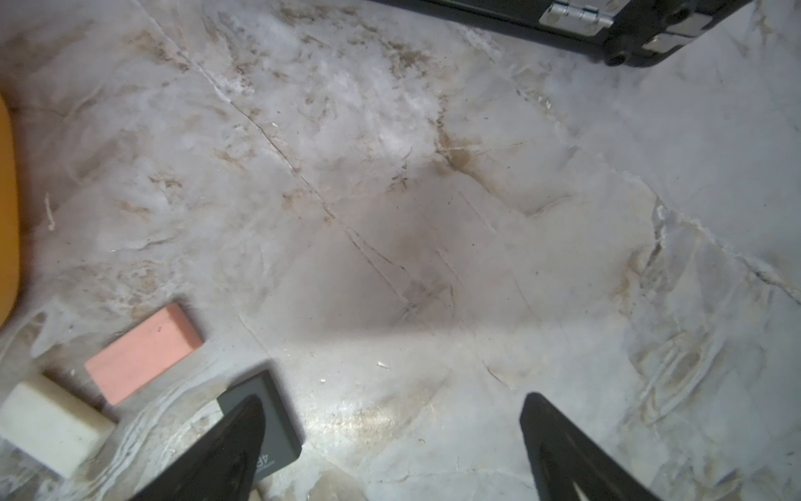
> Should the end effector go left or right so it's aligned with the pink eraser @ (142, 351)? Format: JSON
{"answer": "left"}
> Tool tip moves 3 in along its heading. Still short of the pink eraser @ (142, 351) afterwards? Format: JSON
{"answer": false}
